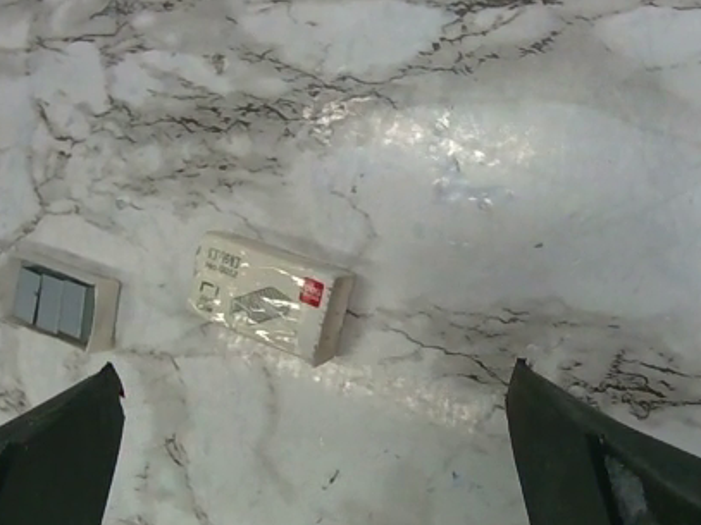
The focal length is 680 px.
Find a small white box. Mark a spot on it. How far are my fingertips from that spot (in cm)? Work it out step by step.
Where the fingertips would meet: at (312, 389), depth ≈ 14.9 cm
Small white box: at (279, 296), depth ≈ 22.7 cm
Forward = object depth - fingertip depth = 22.7 - 14.9 = 7.8 cm
Right of the fingertips ≈ -1.4 cm
Down from the fingertips ≈ -2.1 cm
Total distance = √(forward² + right² + down²) = √(7.8² + (-1.4)² + (-2.1)²) = 8.2 cm
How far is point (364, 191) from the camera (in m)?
0.229
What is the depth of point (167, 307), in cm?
26.8
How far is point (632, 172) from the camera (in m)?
0.193
